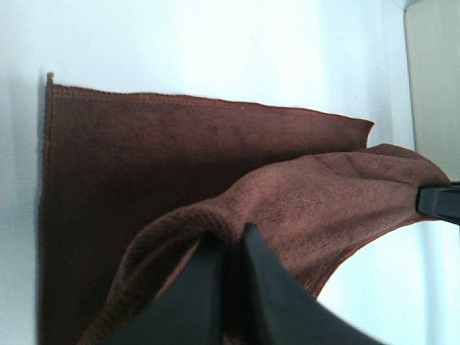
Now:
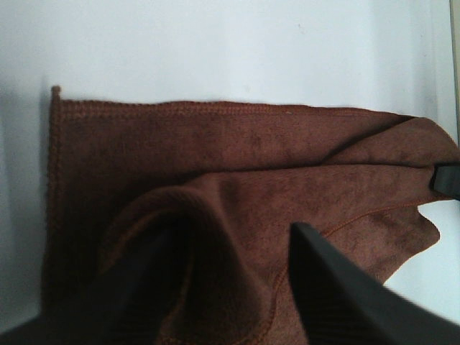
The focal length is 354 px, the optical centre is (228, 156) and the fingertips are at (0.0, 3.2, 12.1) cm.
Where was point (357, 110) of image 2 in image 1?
[307, 110]
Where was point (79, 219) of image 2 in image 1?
[66, 173]
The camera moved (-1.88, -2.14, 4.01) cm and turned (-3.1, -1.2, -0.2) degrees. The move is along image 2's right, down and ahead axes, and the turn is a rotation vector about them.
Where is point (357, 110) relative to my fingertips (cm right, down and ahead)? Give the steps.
Match in image 1: (307, 110)
Lens distortion: small
Without the rotation = (307, 110) rotated by (3.1, 1.2, 0.2) degrees = (316, 90)
Shift in x = 316 − 357 = -41 px
Pixels from centre = 316 − 228 = 88 px
Depth = (focal length × move right − pixels from centre × move ahead) / shift = (354 × (-1.88) − 88 × 4.01) / (-41) = (-665.52 − 352.88) / (-41) = -1018.4 / (-41) = 24.8 cm
Right of the camera = (x − centre x) × depth / focal length = (357 − 228) × 24.8 / 354 = 9.0 cm
Down from the camera = (y − centre y) × depth / focal length = (110 − 156) × 24.8 / 354 = -3.2 cm
From the fingertips = (right, down, depth) − fingertips = (9.0, -3.2, 24.8) − (0.0, 3.2, 12.1) = (9.0, -6.4, 12.7) cm
Between the fingers? no
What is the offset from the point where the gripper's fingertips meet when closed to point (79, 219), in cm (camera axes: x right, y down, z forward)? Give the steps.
Match in image 1: (66, 173)
Lens distortion: small
Without the rotation = (66, 173) rotated by (3.1, 1.2, 0.2) degrees = (75, 153)
Shift in y = 153 − 219 = -66 px
Pixels from centre = 153 − 156 = -3 px
Depth = (focal length × move down − pixels from centre × move ahead) / shift = (354 × (-2.14) − (-3) × 4.01) / (-66) = (-757.56 − (-12.03)) / (-66) = -745.53 / (-66) = 11.3 cm
Right of the camera = (x − centre x) × depth / focal length = (79 − 228) × 11.3 / 354 = -4.8 cm
Down from the camera = (y − centre y) × depth / focal length = (219 − 156) × 11.3 / 354 = 2.0 cm
From the fingertips = (right, down, depth) − fingertips = (-4.8, 2.0, 11.3) − (0.0, 3.2, 12.1) = (-4.8, -1.2, -0.8) cm
Between the fingers? maybe
